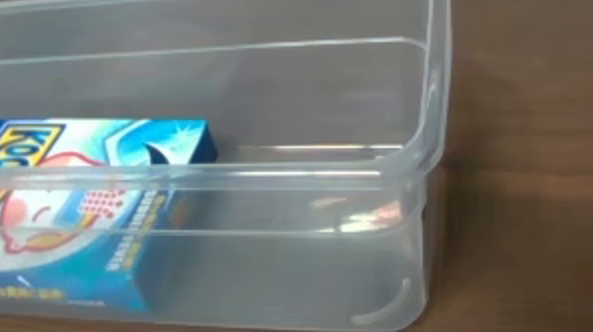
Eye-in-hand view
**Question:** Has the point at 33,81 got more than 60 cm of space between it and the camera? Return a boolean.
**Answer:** false

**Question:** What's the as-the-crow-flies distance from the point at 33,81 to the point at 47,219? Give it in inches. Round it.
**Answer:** The point at 33,81 and the point at 47,219 are 5 in apart.

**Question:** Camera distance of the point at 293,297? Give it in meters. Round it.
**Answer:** From where the picture was taken, the point at 293,297 is about 0.26 m away.

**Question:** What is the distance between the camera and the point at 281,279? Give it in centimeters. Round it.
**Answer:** From the viewpoint of this photo, the point at 281,279 is 25 cm away.

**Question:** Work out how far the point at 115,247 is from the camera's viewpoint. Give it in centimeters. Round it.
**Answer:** The depth of the point at 115,247 is 27 cm.

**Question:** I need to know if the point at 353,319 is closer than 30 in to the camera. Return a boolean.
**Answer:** true

